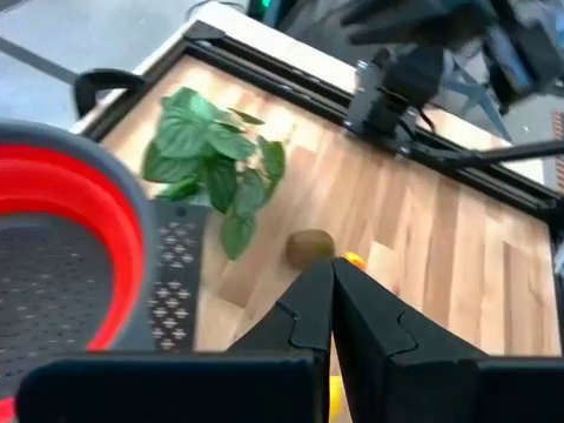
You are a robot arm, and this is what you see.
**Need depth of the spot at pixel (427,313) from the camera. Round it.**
52 centimetres.

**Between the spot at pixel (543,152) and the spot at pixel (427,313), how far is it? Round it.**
That's roughly 32 centimetres.

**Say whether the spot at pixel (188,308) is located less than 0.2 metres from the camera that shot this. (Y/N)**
N

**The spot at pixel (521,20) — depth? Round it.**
Its depth is about 21 centimetres.

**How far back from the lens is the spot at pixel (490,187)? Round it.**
67 centimetres or so.

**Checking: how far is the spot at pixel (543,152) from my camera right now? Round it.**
I'd say 58 centimetres.

